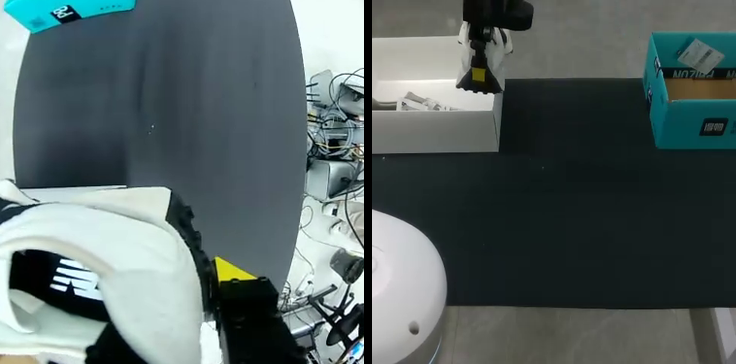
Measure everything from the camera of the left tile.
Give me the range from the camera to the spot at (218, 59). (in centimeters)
37.0 cm.
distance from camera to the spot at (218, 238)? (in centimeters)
43.8 cm.
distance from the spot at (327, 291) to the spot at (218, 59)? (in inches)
85.6 in.
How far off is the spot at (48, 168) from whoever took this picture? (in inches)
15.2 in.
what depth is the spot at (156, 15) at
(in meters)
0.342 m.
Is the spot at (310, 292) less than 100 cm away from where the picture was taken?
No.
